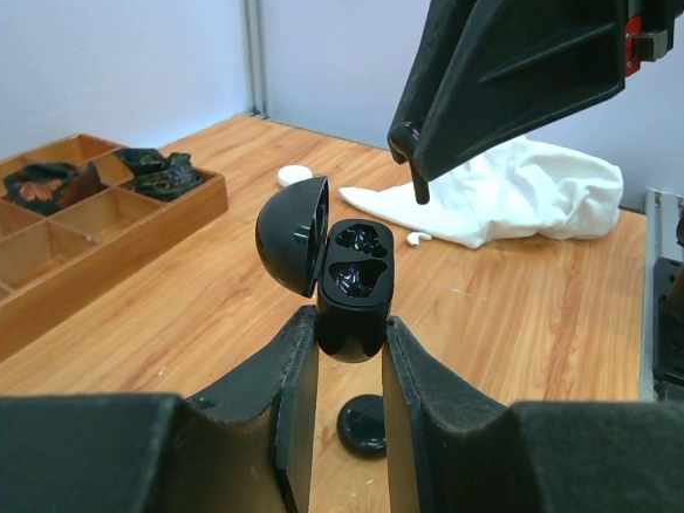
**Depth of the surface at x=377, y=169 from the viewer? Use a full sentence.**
The camera's distance to the surface at x=377, y=169 comes out to 70.6 cm.

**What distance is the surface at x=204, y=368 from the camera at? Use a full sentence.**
From where the picture was taken, the surface at x=204, y=368 is about 38.0 cm away.

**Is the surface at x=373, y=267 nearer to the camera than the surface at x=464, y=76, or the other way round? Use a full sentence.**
Measured from the camera, the closer of the surface at x=464, y=76 and the surface at x=373, y=267 is the surface at x=373, y=267.

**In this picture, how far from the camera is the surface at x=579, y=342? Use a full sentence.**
The surface at x=579, y=342 is at a depth of 41.4 cm.

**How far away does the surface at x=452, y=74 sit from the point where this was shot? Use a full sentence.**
The distance from the camera to the surface at x=452, y=74 is 15.5 cm.

